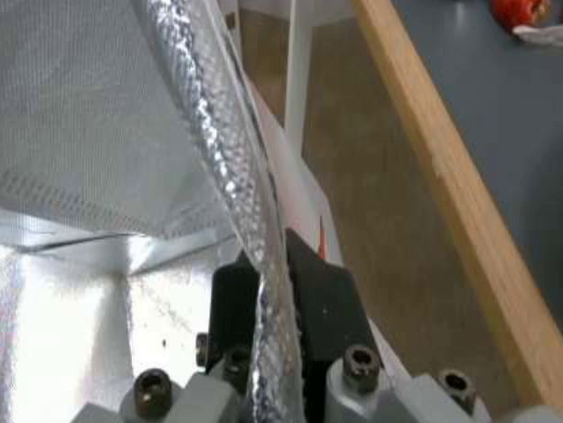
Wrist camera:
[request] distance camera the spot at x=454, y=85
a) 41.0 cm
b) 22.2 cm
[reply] a
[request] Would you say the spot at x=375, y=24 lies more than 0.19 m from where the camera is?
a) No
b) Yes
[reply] b
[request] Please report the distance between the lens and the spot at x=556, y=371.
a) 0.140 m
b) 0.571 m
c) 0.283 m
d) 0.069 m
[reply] c
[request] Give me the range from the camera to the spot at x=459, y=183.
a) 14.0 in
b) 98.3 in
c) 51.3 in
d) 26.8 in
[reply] a
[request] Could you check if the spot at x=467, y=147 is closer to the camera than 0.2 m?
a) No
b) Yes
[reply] a
